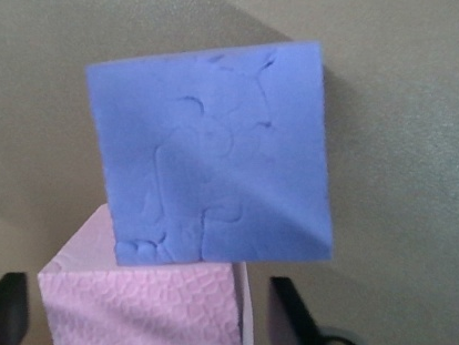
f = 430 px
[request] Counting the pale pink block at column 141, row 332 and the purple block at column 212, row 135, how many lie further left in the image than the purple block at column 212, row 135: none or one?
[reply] One.
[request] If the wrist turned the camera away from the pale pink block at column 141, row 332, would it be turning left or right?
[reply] Right.
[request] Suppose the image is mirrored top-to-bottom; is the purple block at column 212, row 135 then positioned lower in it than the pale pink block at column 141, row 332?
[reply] Yes.
